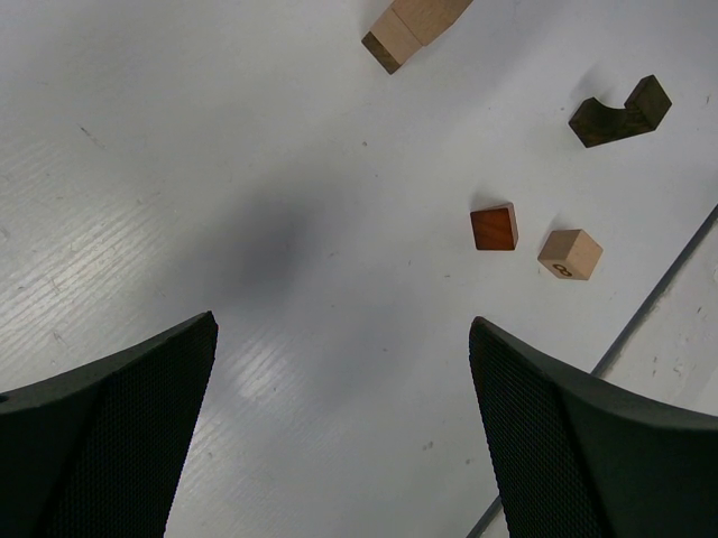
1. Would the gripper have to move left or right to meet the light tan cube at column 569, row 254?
right
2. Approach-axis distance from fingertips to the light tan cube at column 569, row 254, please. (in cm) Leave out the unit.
14
